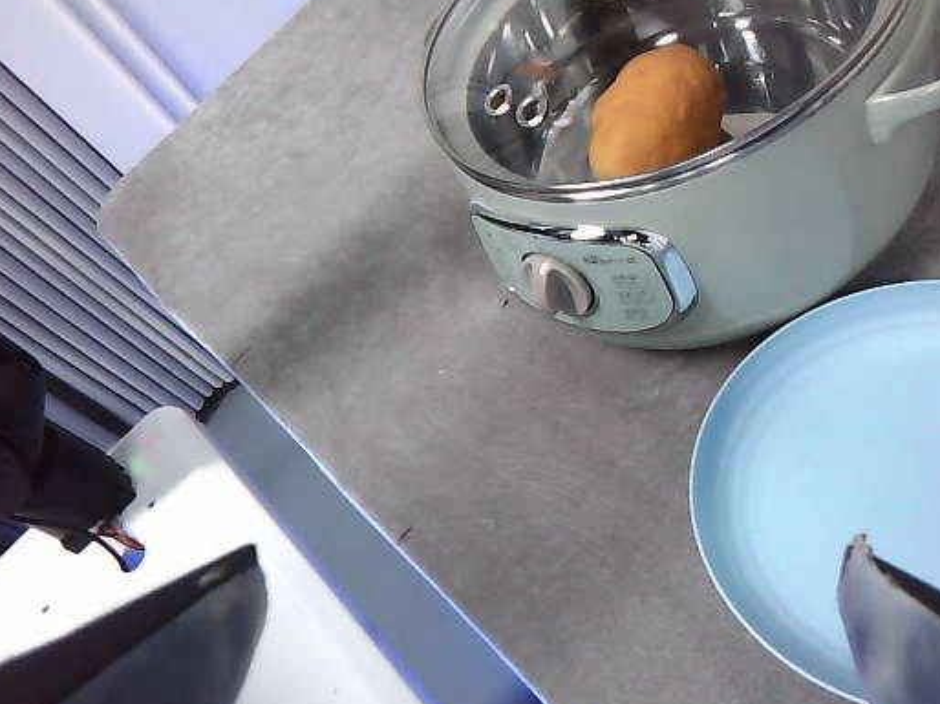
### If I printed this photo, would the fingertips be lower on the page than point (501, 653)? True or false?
False.

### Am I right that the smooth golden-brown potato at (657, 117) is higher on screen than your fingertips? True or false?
True.

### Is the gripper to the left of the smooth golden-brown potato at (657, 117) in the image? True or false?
true

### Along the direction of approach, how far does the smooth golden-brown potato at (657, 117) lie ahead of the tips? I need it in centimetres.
30.6 cm.

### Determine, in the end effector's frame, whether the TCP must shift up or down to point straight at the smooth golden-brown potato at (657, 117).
Up.

